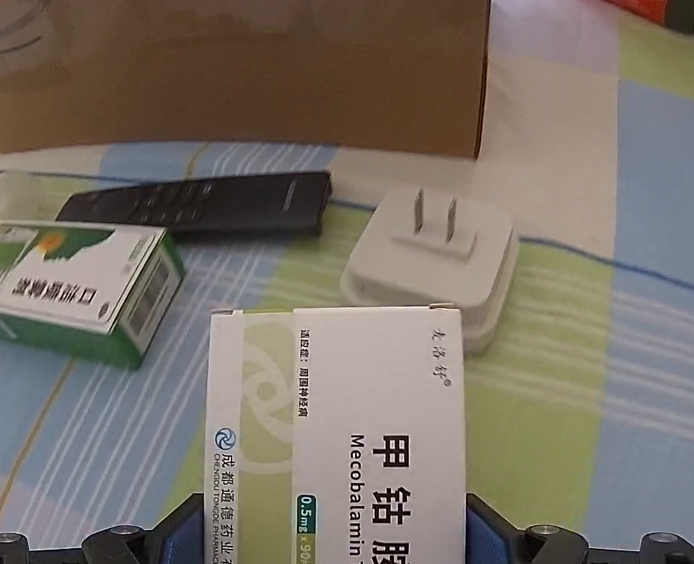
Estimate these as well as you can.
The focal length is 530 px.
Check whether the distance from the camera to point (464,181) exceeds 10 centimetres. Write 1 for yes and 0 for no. 1
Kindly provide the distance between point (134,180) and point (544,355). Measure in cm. 22.8 centimetres.
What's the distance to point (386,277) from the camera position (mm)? 193 millimetres.
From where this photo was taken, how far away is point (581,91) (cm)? 29.5 centimetres.
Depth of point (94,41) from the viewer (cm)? 23.9 centimetres.
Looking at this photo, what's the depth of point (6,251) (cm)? 22.4 centimetres.
